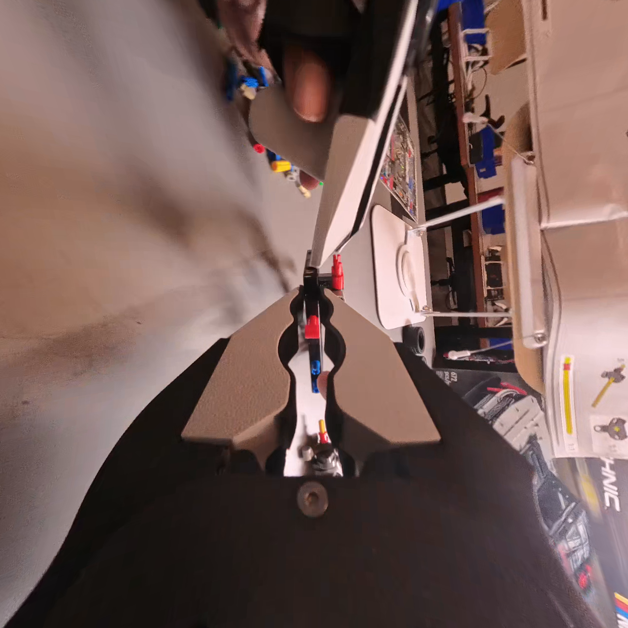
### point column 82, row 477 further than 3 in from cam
yes

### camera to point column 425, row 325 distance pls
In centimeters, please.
51.8 cm

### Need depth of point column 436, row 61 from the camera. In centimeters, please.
155.7 cm

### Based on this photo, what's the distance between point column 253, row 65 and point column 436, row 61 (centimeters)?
204.7 cm

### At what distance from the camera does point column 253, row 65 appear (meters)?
0.188 m

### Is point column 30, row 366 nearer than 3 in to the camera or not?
no

